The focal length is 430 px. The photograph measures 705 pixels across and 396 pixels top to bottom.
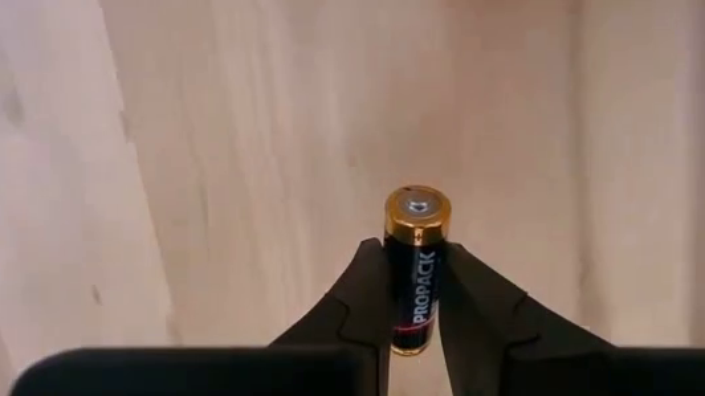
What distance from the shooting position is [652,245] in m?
0.176

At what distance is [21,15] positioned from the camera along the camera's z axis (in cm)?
18.4

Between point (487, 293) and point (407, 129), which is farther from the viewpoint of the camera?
point (407, 129)

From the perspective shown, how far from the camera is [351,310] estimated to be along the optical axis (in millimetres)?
69

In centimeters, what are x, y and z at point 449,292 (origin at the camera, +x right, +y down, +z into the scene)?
(2.0, 1.9, 8.7)

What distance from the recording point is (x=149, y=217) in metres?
0.200

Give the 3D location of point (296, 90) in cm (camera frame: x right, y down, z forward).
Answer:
(-2.3, -4.4, 17.8)

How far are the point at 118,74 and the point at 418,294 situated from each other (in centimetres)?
16.0

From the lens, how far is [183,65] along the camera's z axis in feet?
0.594

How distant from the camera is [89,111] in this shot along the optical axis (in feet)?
0.626

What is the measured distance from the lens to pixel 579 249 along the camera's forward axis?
18.0cm

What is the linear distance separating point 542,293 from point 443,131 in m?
0.085

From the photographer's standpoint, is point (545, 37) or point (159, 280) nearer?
point (545, 37)

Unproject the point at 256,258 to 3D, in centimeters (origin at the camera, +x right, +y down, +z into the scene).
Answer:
(-4.3, 2.8, 19.8)

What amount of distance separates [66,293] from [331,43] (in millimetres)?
173

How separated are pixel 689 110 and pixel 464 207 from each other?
0.097 m

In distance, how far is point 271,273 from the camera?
199 millimetres

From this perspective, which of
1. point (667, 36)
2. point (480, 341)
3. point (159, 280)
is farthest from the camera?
point (159, 280)

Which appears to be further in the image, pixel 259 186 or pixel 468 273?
pixel 259 186

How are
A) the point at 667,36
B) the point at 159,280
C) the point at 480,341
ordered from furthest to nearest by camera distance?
the point at 159,280 > the point at 667,36 > the point at 480,341

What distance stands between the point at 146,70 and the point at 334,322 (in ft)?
0.529

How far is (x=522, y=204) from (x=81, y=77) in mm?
195

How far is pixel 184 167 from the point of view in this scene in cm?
19.2
